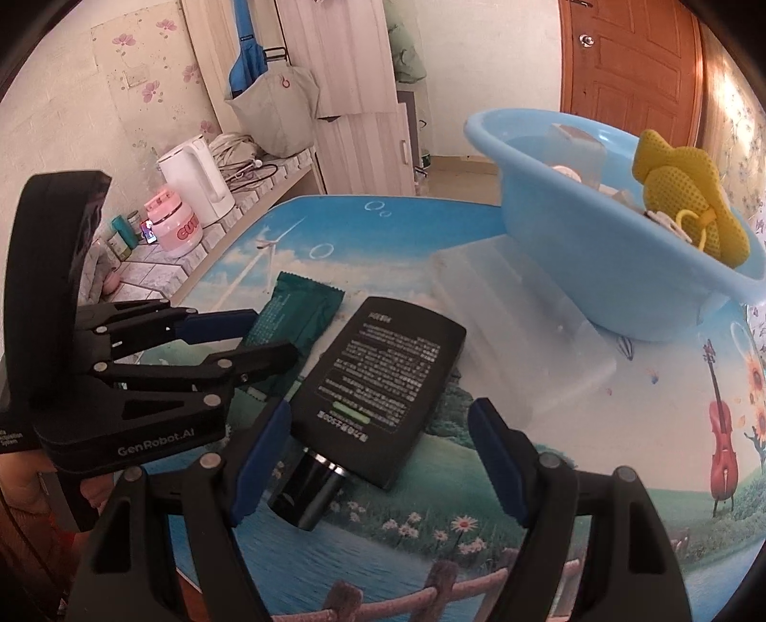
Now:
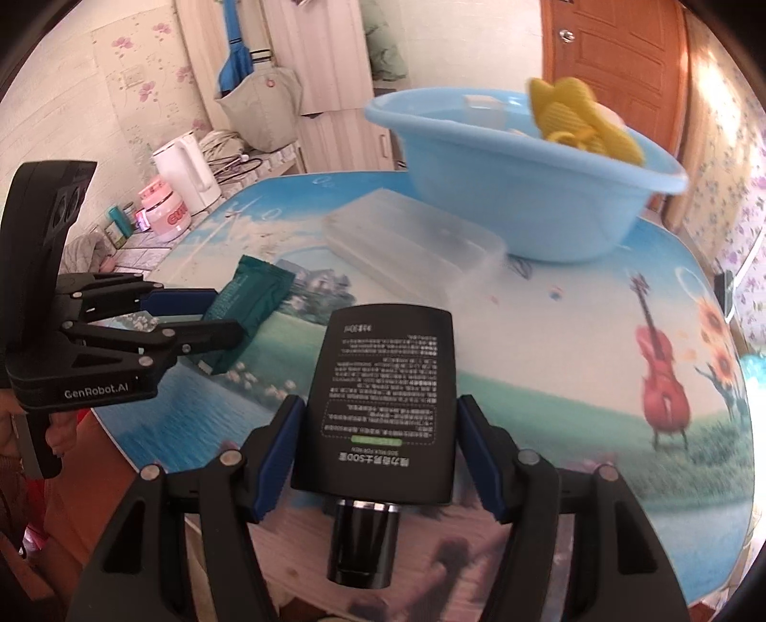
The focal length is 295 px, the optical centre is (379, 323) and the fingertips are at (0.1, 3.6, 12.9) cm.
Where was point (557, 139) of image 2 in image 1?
[681, 219]
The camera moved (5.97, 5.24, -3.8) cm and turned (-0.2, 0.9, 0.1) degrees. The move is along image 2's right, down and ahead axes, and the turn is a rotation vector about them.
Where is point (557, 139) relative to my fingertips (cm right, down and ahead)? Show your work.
Same point in image 1: (681, 219)
Lens distortion: too large to triangulate
Depth ≈ 12.8 cm
Right of the camera ≈ 10.8 cm
Down from the camera ≈ -11.1 cm
Offset = (right, down, depth) - fingertips = (10.8, -11.1, 12.8) - (0.1, 3.6, 12.9) = (10.7, -14.7, -0.1) cm
Between the fingers? no
